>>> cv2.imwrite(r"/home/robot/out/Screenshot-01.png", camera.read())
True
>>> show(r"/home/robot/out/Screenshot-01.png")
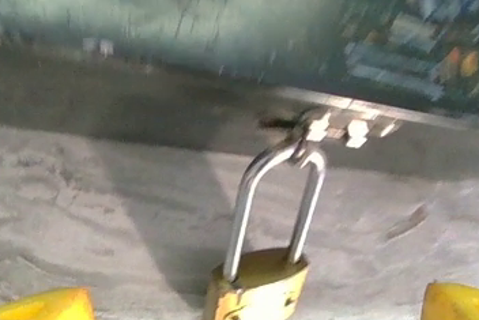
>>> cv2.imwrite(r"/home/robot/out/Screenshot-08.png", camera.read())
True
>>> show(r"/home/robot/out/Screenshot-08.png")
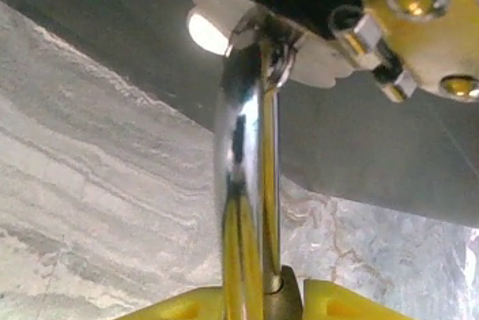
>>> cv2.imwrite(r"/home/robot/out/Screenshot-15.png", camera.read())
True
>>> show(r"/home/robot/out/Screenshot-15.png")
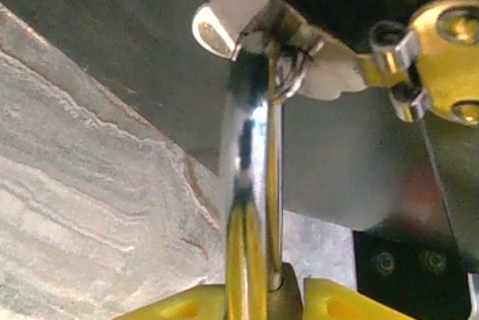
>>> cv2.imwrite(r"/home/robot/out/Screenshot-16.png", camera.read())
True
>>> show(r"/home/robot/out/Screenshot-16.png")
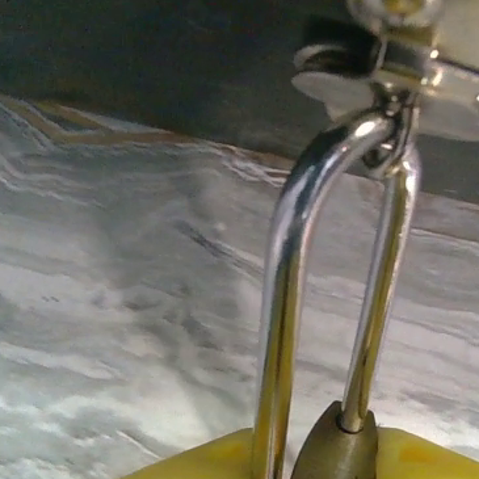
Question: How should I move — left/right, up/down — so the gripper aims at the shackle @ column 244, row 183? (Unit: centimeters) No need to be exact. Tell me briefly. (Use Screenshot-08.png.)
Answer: Approximately 0 centimeters to the left and 4 centimeters up.

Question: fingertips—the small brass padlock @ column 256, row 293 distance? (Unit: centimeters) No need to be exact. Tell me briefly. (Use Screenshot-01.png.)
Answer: About 6 centimeters straight-line.

